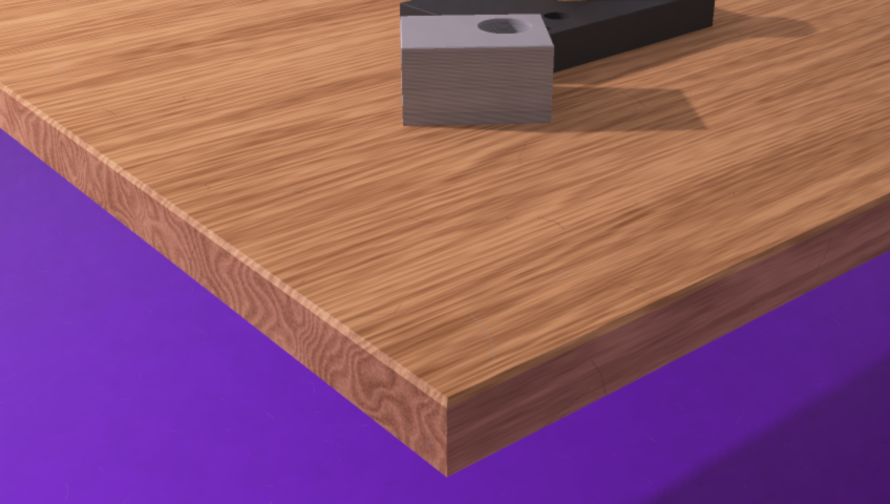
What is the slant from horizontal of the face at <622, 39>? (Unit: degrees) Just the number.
90

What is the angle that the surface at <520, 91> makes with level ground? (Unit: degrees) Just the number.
90

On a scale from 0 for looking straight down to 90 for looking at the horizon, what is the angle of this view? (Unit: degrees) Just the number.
63

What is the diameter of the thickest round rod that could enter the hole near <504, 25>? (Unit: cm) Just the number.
2.7

